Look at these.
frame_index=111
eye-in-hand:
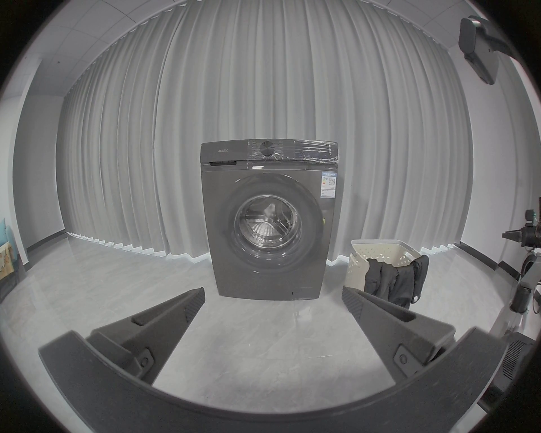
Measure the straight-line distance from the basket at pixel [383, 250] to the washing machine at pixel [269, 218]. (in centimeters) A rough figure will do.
~73 centimetres
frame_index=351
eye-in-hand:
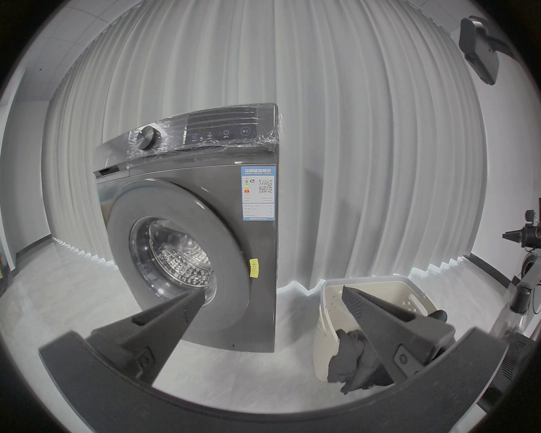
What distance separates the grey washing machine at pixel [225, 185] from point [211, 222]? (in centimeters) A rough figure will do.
Estimated: 8 centimetres.
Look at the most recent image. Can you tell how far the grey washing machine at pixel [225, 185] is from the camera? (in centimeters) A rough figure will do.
Depth: 29 centimetres.
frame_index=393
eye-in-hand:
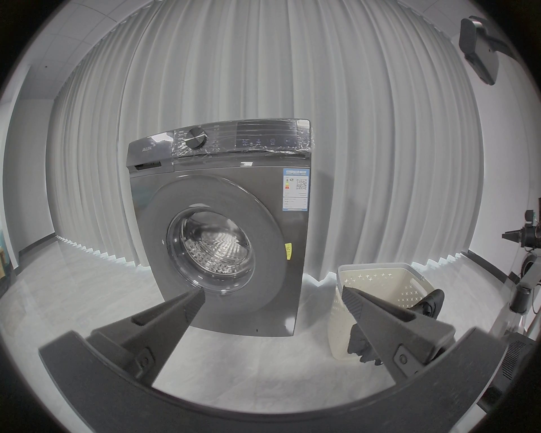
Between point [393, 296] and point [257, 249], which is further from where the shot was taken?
Point [393, 296], I'd say.
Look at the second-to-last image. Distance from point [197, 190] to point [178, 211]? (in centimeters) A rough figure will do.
Estimated: 6 centimetres.
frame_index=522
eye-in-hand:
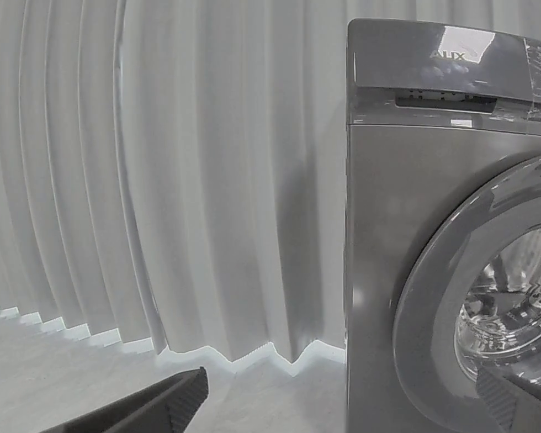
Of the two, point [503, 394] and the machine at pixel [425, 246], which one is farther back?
That's the machine at pixel [425, 246].
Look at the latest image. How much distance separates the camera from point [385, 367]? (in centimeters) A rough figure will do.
37 centimetres from the camera.
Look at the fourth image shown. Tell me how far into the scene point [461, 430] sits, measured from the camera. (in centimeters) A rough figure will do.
It's roughly 35 centimetres from the lens.
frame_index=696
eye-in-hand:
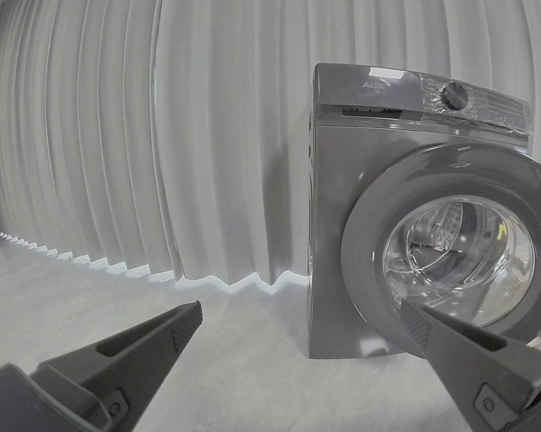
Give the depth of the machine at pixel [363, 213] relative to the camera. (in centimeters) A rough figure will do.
Estimated at 40 centimetres.
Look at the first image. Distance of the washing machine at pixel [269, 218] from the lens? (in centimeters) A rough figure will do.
72 centimetres, roughly.
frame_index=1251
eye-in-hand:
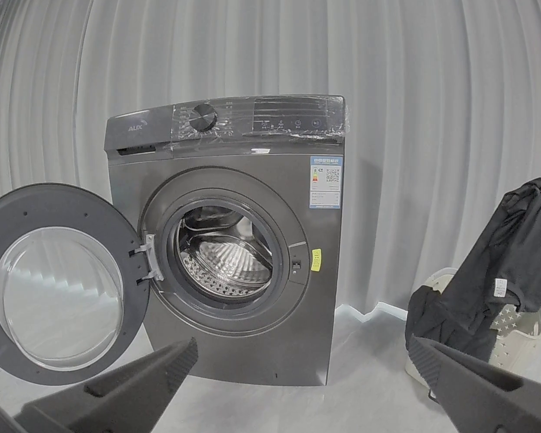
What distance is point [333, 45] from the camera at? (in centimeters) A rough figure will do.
It's roughly 73 centimetres from the lens.
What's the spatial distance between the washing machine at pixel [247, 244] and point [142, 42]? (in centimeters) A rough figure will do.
They're about 102 centimetres apart.
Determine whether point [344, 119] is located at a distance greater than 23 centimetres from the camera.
yes
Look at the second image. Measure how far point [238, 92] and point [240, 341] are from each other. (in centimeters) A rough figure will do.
Roughly 109 centimetres.
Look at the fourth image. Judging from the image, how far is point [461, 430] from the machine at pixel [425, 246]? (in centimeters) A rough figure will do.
approx 36 centimetres
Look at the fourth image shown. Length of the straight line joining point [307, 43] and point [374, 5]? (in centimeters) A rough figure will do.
The distance is about 22 centimetres.
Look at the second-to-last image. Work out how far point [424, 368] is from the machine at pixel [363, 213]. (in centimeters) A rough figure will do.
I'd say 63 centimetres.
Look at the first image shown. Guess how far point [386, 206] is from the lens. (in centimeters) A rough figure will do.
Point [386, 206] sits about 99 centimetres away.
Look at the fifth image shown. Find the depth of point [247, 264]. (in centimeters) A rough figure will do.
The depth is 105 centimetres.
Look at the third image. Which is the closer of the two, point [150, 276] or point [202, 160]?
Point [202, 160] is in front.
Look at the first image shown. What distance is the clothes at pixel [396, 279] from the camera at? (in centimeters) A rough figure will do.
50 centimetres from the camera.
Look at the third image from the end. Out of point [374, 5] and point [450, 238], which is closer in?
Point [450, 238].
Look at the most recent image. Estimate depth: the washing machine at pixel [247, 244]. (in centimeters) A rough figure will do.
61 centimetres, roughly.
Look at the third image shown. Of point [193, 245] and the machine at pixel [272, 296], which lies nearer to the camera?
That would be the machine at pixel [272, 296].
